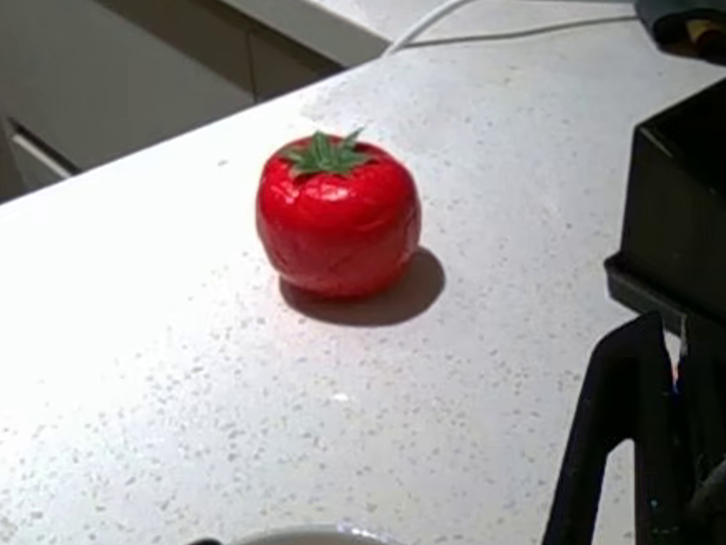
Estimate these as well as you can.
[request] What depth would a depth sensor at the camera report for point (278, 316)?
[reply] 20.8 in
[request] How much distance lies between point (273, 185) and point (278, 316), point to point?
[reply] 2.4 in
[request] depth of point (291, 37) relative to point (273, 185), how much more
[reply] 13.3 in
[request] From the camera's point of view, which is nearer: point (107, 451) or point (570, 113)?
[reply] Point (107, 451)
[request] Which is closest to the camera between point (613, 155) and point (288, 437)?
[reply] Point (288, 437)
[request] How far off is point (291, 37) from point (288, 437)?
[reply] 17.9 in
